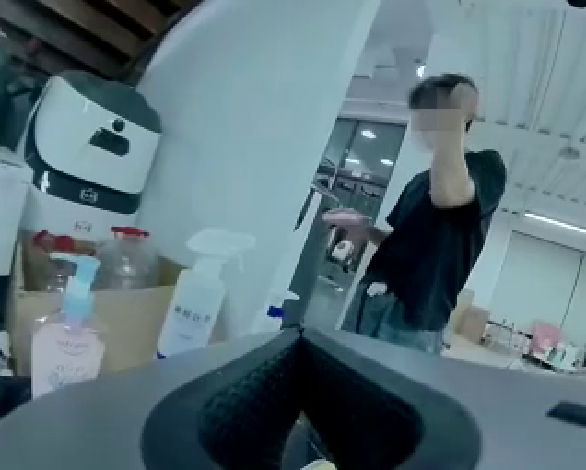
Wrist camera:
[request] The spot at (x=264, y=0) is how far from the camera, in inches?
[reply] The camera is 45.4 inches from the spot at (x=264, y=0).
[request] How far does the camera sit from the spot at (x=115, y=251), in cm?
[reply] Roughly 95.8 centimeters from the viewpoint.
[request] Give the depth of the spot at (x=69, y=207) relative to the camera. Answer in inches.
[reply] The depth is 35.6 inches.
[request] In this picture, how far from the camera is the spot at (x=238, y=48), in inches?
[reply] The depth is 46.1 inches.
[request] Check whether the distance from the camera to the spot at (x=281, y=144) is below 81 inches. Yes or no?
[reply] yes
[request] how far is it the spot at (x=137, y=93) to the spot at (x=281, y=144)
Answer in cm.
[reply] Around 70.5 centimeters.
